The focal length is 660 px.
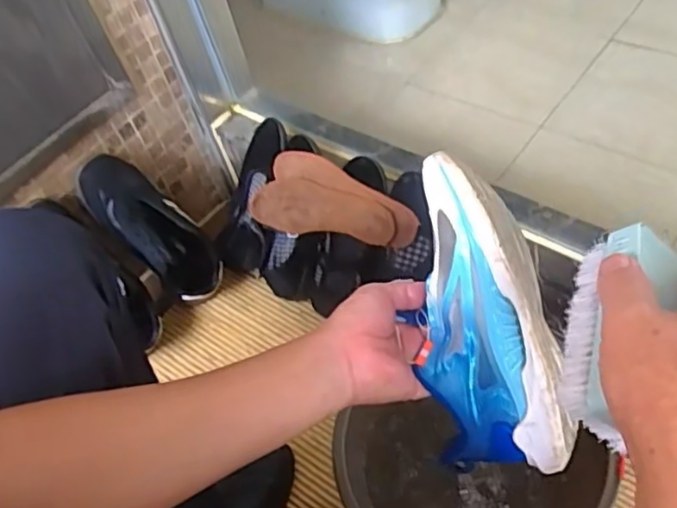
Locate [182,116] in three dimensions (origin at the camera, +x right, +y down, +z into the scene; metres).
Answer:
(-0.246, -0.221, 1.078)

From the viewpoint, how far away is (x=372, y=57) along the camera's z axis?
1399mm

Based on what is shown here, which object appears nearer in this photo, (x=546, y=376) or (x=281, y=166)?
(x=546, y=376)

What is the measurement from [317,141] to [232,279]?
10.09 inches

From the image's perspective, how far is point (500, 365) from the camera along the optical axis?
48.3cm

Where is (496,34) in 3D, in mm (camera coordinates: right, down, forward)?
(334, -459, 1358)

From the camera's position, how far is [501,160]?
3.676 ft

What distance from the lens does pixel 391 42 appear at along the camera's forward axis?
1434 millimetres

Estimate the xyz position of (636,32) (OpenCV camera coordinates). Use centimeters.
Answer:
(61.9, -45.8, 131.7)

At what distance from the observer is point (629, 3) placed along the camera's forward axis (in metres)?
1.371

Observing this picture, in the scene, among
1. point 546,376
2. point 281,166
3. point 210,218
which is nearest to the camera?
point 546,376

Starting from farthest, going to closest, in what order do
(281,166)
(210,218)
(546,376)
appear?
1. (210,218)
2. (281,166)
3. (546,376)

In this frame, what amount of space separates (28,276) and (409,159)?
606 millimetres

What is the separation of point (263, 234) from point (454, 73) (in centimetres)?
58.1

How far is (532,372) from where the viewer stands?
468 mm

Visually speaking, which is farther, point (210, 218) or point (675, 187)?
point (210, 218)

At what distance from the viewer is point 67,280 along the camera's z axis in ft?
1.619

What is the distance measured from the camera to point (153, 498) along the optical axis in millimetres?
428

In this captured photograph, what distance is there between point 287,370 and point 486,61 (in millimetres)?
1033

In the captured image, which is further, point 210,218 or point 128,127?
point 210,218

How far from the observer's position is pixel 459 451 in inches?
20.64

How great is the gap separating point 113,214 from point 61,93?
0.569 ft

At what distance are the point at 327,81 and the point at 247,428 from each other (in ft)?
3.337
